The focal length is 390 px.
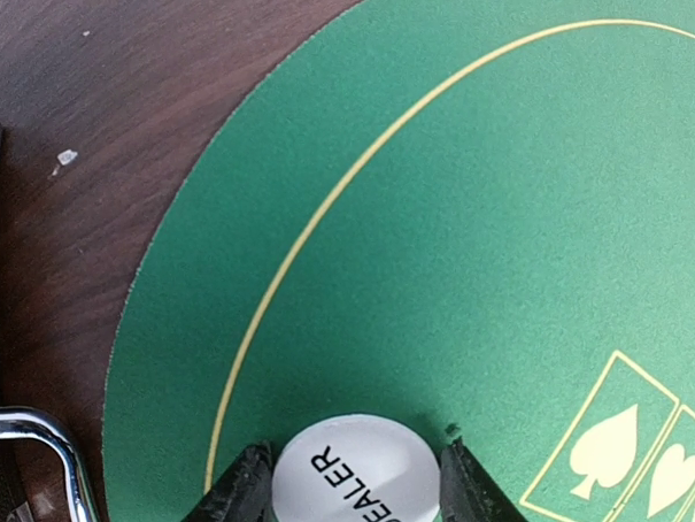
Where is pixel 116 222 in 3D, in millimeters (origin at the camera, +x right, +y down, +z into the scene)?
(-67, -11, 98)

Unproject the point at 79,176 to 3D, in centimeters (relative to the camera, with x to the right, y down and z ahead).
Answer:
(-8.3, -2.6, 9.8)

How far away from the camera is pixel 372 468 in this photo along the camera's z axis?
9.0 centimetres

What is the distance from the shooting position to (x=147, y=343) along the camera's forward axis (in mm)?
96

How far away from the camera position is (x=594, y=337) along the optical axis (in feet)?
0.318

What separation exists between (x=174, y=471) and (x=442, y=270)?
0.316 ft

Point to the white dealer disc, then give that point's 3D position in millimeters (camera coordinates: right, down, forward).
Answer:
(360,467), at (3, 53, 90)

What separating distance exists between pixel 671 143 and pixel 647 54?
3.6 centimetres

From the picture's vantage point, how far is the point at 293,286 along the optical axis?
0.097m

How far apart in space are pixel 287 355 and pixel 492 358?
0.177 ft

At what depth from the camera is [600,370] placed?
97 millimetres

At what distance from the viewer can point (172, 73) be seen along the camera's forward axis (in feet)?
0.326

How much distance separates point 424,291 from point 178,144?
0.258 feet

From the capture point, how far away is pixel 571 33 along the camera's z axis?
0.328ft

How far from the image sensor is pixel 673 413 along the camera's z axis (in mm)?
97
